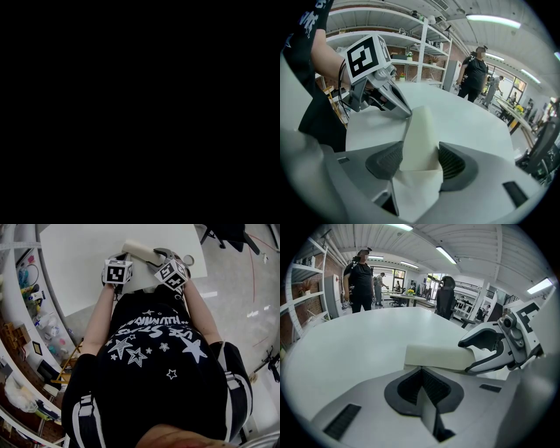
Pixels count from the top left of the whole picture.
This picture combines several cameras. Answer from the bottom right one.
Operator: For this photo, is the spot at (429,380) or the spot at (463,366) closer to the camera? Use a full sentence.
Robot: Looking at the spot at (429,380) and the spot at (463,366), what sits nearer the lens is the spot at (429,380).
Operator: What distance is the spot at (390,333) from the camera at in cm? Use a full sentence.
Robot: In camera coordinates, the spot at (390,333) has a depth of 19.9 cm.
Operator: What's the depth of the spot at (400,322) in this frame in cm? Use a full sentence.
Robot: As far as I can tell, the spot at (400,322) is 27.0 cm from the camera.
Operator: Please tell me the depth of the spot at (420,325) as seen from the camera. Use cm. Use a full sentence.
Robot: The estimated depth of the spot at (420,325) from the camera is 27.8 cm.
Operator: Say the depth of the spot at (378,356). Use cm. Use a full sentence.
Robot: The estimated depth of the spot at (378,356) from the camera is 12.7 cm.
